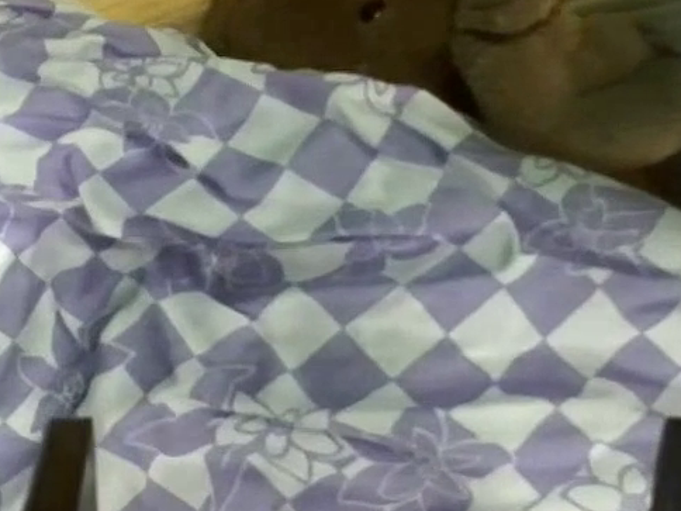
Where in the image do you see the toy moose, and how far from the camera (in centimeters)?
[352,16], 27.4 centimeters

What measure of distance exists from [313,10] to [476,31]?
4.3cm

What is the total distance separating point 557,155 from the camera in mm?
264

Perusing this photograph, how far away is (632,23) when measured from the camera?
266 mm

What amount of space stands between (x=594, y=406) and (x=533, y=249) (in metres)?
0.038

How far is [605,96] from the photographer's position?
0.260 m

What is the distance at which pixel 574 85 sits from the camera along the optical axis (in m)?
0.261

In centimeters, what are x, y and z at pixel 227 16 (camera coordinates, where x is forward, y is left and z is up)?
(28.6, 3.2, 6.5)

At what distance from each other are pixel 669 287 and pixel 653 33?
2.44 inches

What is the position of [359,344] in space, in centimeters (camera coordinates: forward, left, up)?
(23.7, -0.4, -2.0)

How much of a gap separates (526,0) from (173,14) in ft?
0.334

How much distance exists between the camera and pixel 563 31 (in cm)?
26.0

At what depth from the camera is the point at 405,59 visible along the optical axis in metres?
0.271

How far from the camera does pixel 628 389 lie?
0.245 meters

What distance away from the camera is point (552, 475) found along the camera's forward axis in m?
0.239
